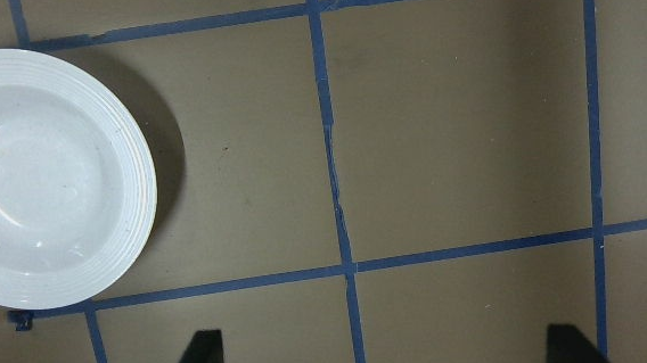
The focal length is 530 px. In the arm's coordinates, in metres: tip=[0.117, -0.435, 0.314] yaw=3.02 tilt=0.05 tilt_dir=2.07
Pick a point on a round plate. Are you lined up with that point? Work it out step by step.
Round plate: pixel (122, 182)
Where the gripper would land: (346, 165)
Gap right in the picture: about -0.191 m
Gap up in the picture: about -0.005 m
Picture right, in the arm's axes = (cos(yaw), sin(yaw)) = (cos(3.02), sin(3.02)) = (-0.993, 0.121)
Picture up, in the arm's axes = (-sin(yaw), cos(yaw)) = (-0.121, -0.993)
Move = gap right * picture right + gap up * picture up = -0.191 * (-0.993, 0.121) + (-0.005) * (-0.121, -0.993) = (0.190, -0.018) m
Goal = tip + move = (0.117, -0.435) + (0.190, -0.018) = (0.307, -0.453) m
Distance to move = sqrt(0.190^2 + (-0.018)^2) = 0.191 m
Lined up (within 0.02 m)? 0.191 >= 0.02, so no
